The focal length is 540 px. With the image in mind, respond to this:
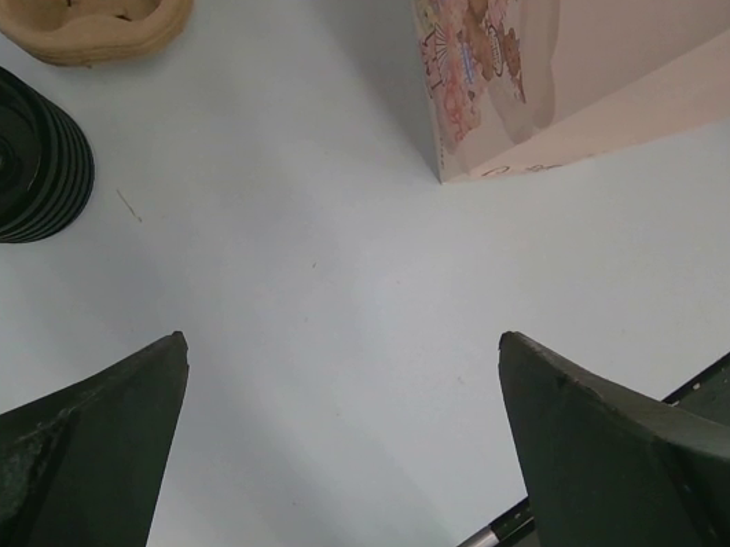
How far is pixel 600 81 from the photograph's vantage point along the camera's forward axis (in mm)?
155

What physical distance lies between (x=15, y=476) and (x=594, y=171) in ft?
1.23

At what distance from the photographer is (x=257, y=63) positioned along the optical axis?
0.34 metres

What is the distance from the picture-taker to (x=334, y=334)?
356mm

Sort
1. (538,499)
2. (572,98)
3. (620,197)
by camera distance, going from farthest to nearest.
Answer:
(620,197), (572,98), (538,499)

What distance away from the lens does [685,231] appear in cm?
37.9

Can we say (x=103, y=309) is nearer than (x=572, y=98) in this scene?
No

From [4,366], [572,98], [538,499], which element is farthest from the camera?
[4,366]

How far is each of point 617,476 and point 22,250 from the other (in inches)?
14.14

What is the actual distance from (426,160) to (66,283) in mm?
246

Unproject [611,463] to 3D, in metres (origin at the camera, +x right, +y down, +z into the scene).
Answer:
(0.040, 0.031, 0.088)

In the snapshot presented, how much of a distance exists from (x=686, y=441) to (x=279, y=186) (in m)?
0.30

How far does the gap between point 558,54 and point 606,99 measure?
2.4 cm

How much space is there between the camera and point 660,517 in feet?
0.24

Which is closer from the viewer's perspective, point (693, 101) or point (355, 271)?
point (693, 101)

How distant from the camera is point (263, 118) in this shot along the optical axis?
0.34m

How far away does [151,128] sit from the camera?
0.34 m

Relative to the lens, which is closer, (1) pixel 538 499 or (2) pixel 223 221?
(1) pixel 538 499

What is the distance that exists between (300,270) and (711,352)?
295 millimetres

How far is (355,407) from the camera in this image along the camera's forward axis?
1.179 ft

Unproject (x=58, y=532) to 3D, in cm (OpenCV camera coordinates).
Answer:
(-4.8, 4.0, 8.1)

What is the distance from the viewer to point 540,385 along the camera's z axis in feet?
0.39

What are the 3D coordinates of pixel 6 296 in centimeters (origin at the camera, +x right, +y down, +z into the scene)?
(-22.8, 1.4, 33.1)
